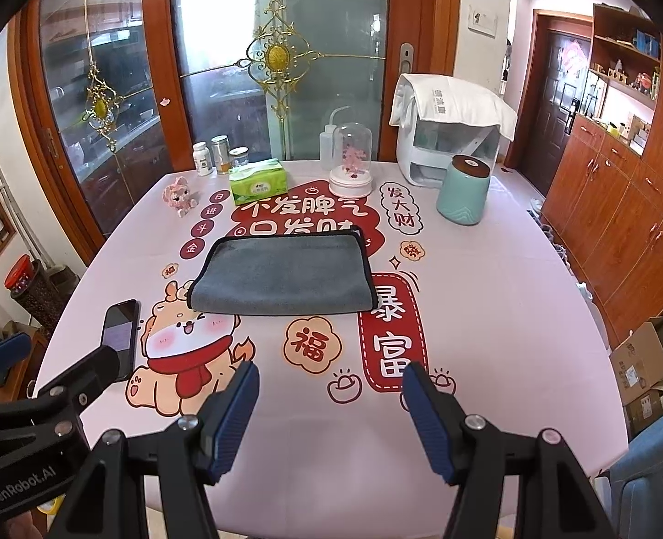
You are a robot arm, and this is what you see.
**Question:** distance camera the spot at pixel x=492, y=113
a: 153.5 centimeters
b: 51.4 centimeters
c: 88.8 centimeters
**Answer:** b

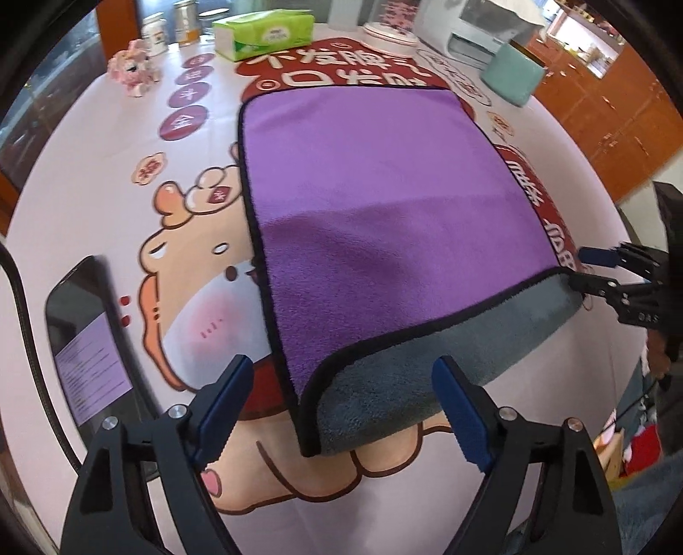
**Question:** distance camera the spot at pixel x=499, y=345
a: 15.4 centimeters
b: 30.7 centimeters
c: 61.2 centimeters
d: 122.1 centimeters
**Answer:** a

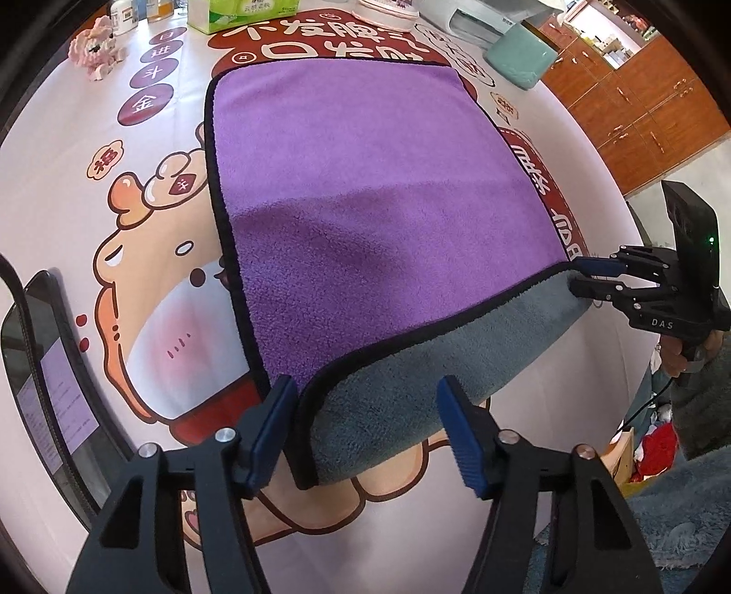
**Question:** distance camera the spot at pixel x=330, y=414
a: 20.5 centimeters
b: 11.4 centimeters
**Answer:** b

